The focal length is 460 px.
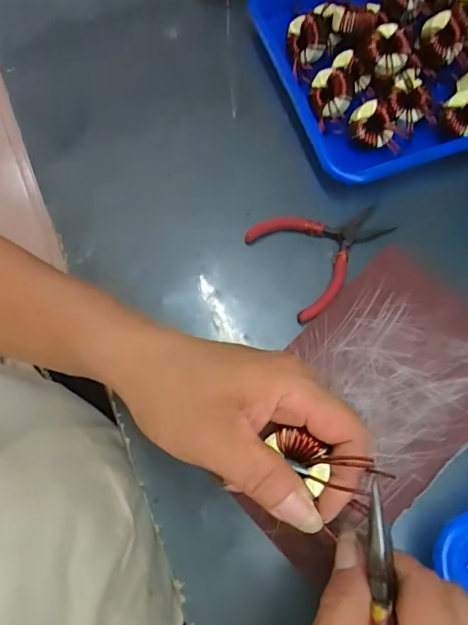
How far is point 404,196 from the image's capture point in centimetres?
40.0

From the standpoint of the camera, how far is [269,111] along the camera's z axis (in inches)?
18.28

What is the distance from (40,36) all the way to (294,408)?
661 millimetres

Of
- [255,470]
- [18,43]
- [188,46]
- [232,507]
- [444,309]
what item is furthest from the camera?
[18,43]

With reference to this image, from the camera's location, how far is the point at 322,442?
234 mm

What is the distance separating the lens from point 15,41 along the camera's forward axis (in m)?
0.63

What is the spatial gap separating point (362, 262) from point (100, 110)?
0.980ft

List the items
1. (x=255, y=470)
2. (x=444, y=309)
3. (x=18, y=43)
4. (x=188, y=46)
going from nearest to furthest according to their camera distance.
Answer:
(x=255, y=470) < (x=444, y=309) < (x=188, y=46) < (x=18, y=43)

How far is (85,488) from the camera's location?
314 millimetres

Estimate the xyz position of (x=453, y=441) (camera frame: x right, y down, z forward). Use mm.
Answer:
(160, 94, 336)

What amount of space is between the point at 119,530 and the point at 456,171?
0.40 metres

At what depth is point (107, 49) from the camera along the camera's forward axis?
671 mm

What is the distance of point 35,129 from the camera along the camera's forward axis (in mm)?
443

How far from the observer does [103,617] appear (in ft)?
0.91

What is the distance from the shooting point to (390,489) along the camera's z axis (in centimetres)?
32.6

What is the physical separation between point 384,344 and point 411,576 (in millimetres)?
179

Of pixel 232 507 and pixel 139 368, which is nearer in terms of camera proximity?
pixel 139 368

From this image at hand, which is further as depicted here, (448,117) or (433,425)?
(448,117)

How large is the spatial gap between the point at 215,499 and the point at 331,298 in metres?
0.17

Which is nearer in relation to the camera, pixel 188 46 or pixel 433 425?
pixel 433 425

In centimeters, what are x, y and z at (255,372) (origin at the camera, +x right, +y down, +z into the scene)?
(1.1, 3.0, 23.2)

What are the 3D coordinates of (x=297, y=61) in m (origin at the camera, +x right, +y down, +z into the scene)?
(0.062, -0.243, 0.447)

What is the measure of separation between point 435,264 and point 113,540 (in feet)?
1.08
